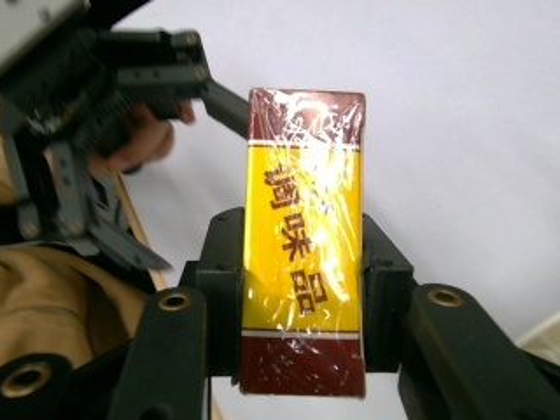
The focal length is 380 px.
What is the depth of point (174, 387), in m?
0.050
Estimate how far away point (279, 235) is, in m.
0.082
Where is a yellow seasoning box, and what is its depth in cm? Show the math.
Pixel: (300, 352)
Opposite edges: (302, 394), (311, 92)
Size in pixels = sqrt((311 - 302)**2 + (394 - 92)**2) = 302 px
Physical size ~ 6.4 cm
Distance = focal length * physical size / size in pixels = 380 * 6.4 / 302 = 8.1 cm
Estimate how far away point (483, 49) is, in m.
0.338
